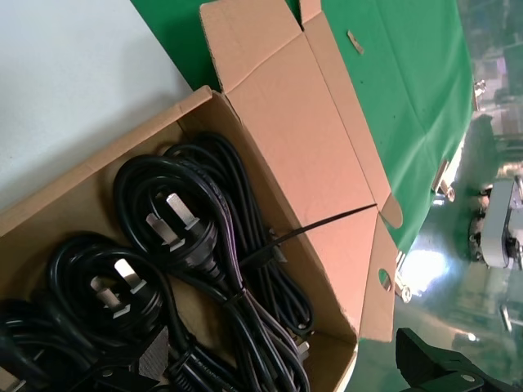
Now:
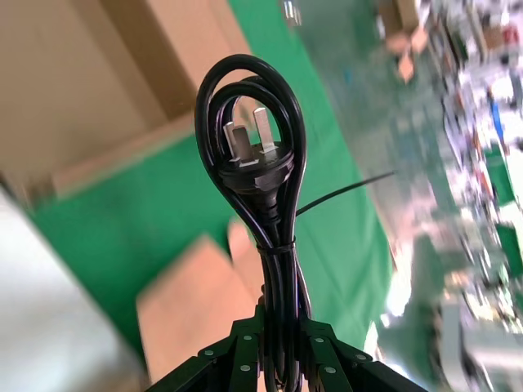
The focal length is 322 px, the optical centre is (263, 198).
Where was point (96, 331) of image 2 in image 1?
[153, 59]
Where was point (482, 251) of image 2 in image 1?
out of view
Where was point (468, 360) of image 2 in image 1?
[510, 238]
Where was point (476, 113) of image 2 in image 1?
out of view
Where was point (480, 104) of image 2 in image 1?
out of view
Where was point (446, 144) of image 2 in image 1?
out of view
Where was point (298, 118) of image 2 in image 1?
moved
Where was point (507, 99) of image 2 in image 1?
out of view
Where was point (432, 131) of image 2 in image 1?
out of view
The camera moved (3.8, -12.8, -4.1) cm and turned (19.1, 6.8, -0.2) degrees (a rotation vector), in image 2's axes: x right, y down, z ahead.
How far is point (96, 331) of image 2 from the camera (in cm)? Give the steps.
Match in image 1: (153, 59)
Lens distortion: small
With the camera's turn undone = (153, 59) rotated by (-19.1, -6.8, 0.2) degrees = (120, 170)
Shift in y = 170 - 331 = -161 px
Pixels from centre = 170 - 198 = -28 px
Depth = (focal length × move down - pixels from centre × move ahead) / shift = (322 × (-12.8) - (-28) × (-4.1)) / (-161) = (-4121.6 - 114.8) / (-161) = -4236.4 / (-161) = 26.3 cm
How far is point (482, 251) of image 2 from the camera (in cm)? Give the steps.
Match in image 1: out of view, so can't triangulate
Estimated depth ≈ 527.6 cm
